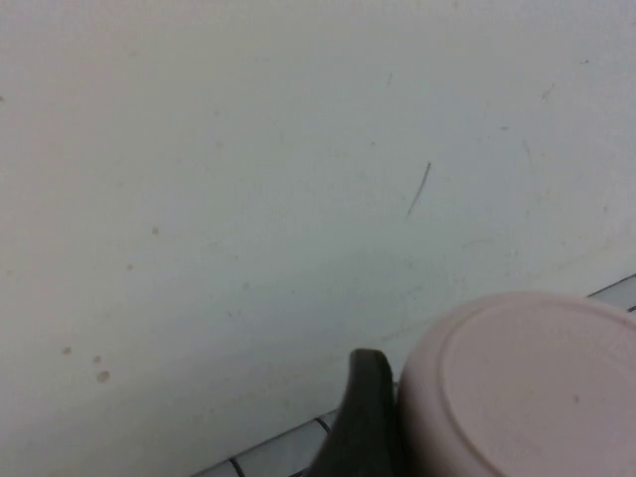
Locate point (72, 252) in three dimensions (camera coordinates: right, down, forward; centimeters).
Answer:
(-8.6, 0.3, 21.0)

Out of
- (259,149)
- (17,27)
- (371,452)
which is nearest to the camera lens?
(371,452)

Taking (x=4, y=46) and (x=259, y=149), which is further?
(x=259, y=149)

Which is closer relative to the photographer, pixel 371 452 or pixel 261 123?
pixel 371 452

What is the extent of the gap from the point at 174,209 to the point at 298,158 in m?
0.054

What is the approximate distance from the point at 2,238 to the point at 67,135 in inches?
1.57

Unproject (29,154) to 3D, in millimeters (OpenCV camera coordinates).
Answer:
(-88, -28, 185)

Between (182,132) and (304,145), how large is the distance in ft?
0.172

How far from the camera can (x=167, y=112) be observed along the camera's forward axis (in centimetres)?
20.2

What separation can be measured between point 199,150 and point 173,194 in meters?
0.019

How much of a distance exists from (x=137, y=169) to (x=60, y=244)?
0.036 metres

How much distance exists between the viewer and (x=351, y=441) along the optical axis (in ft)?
0.277

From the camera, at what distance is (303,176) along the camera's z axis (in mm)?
248

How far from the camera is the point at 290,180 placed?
0.246 meters

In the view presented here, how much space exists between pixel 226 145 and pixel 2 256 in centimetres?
8.3

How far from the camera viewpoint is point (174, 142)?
209 mm

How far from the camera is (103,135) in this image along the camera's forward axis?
0.194 metres

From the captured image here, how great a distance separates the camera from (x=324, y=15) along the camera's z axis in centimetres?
21.8

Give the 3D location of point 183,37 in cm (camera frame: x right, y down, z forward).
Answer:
(-4.4, -6.6, 19.3)

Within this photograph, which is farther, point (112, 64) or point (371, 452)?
point (112, 64)

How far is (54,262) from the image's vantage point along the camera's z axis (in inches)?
8.20

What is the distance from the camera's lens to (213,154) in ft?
0.720

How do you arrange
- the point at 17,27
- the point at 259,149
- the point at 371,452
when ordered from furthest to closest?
the point at 259,149 → the point at 17,27 → the point at 371,452
